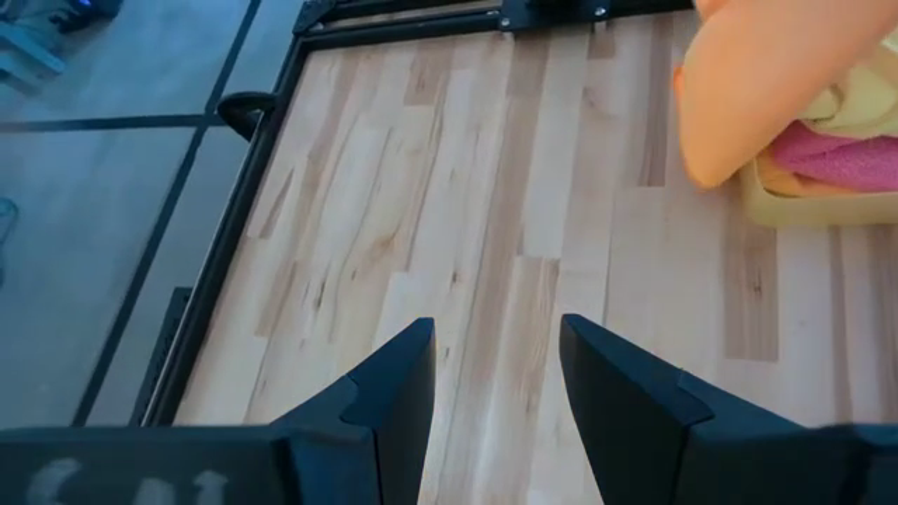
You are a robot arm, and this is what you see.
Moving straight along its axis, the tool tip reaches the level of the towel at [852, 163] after 24.5 cm.
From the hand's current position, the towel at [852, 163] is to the right.
